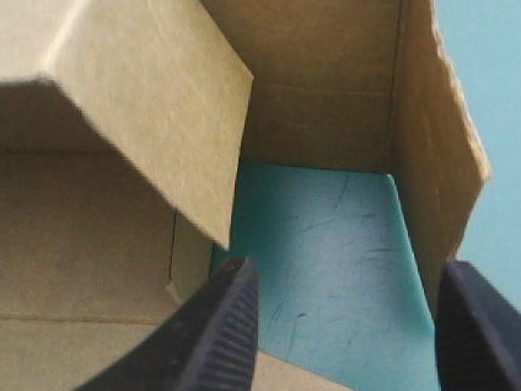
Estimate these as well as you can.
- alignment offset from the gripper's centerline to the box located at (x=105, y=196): 14.0 cm left / 8.3 cm down
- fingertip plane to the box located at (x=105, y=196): 22.1 cm
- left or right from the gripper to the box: left
